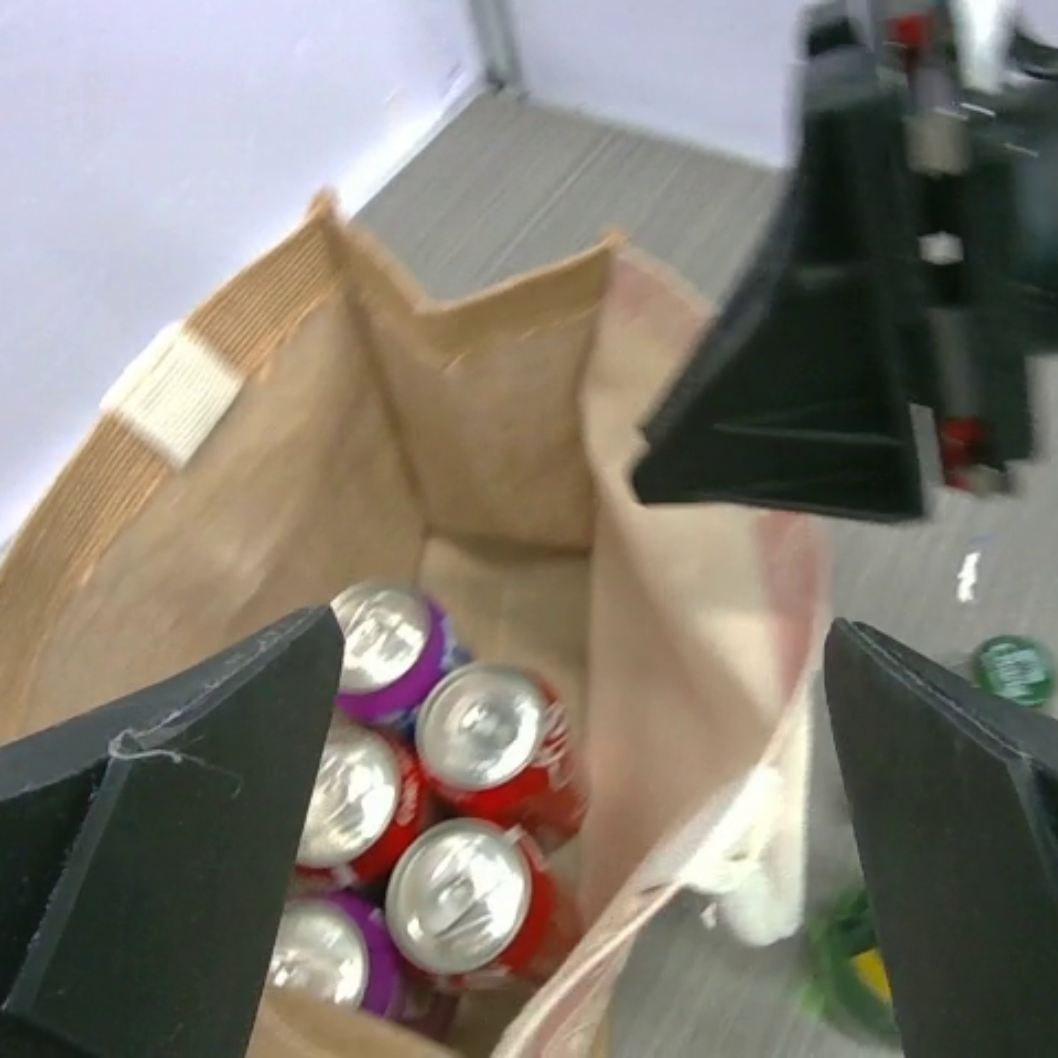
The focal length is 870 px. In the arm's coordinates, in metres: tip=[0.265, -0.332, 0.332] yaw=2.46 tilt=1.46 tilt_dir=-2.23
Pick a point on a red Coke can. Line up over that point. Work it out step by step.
Red Coke can: at (375, 803)
Where the gripper would land: (675, 923)
Error right in the picture: about -0.113 m
Error up in the picture: about 0.028 m
Picture right, in the arm's axes = (cos(yaw), sin(yaw)) = (cos(2.46), sin(2.46)) = (-0.777, 0.630)
Picture up, in the arm's axes = (-sin(yaw), cos(yaw)) = (-0.630, -0.777)
Move = error right * picture right + error up * picture up = -0.113 * (-0.777, 0.630) + 0.028 * (-0.630, -0.777) = (0.070, -0.093) m
Goal = tip + move = (0.265, -0.332) + (0.070, -0.093) = (0.335, -0.425) m
Distance to move = sqrt(0.070^2 + (-0.093)^2) = 0.116 m
Lined up already (within 0.02 m)? 0.116 >= 0.02, so no
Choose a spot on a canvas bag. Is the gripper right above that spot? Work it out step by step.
Canvas bag: at (336, 428)
Where the gripper would land: (675, 923)
Error right in the picture: about -0.133 m
Error up in the picture: about 0.178 m
Picture right, in the arm's axes = (cos(yaw), sin(yaw)) = (cos(2.46), sin(2.46)) = (-0.777, 0.630)
Picture up, in the arm's axes = (-sin(yaw), cos(yaw)) = (-0.630, -0.777)
Move = error right * picture right + error up * picture up = -0.133 * (-0.777, 0.630) + 0.178 * (-0.630, -0.777) = (-0.009, -0.222) m
Goal = tip + move = (0.265, -0.332) + (-0.009, -0.222) = (0.256, -0.554) m
Distance to move = sqrt((-0.009)^2 + (-0.222)^2) = 0.222 m
Lined up (within 0.02 m)? 0.222 >= 0.02, so no
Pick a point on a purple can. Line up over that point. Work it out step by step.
Purple can: at (336, 953)
Where the gripper would land: (675, 923)
Error right in the picture: about -0.120 m
Error up in the picture: about -0.027 m
Picture right, in the arm's axes = (cos(yaw), sin(yaw)) = (cos(2.46), sin(2.46)) = (-0.777, 0.630)
Picture up, in the arm's axes = (-sin(yaw), cos(yaw)) = (-0.630, -0.777)
Move = error right * picture right + error up * picture up = -0.120 * (-0.777, 0.630) + (-0.027) * (-0.630, -0.777) = (0.110, -0.055) m
Goal = tip + move = (0.265, -0.332) + (0.110, -0.055) = (0.375, -0.387) m
Distance to move = sqrt(0.110^2 + (-0.055)^2) = 0.123 m
Lined up already (within 0.02 m)? 0.123 >= 0.02, so no
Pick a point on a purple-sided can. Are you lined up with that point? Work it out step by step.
Purple-sided can: at (400, 638)
Where the gripper would land: (675, 923)
Error right in the picture: about -0.112 m
Error up in the picture: about 0.101 m
Picture right, in the arm's axes = (cos(yaw), sin(yaw)) = (cos(2.46), sin(2.46)) = (-0.777, 0.630)
Picture up, in the arm's axes = (-sin(yaw), cos(yaw)) = (-0.630, -0.777)
Move = error right * picture right + error up * picture up = -0.112 * (-0.777, 0.630) + 0.101 * (-0.630, -0.777) = (0.023, -0.149) m
Goal = tip + move = (0.265, -0.332) + (0.023, -0.149) = (0.288, -0.481) m
Distance to move = sqrt(0.023^2 + (-0.149)^2) = 0.151 m
Lined up (within 0.02 m)? 0.151 >= 0.02, so no
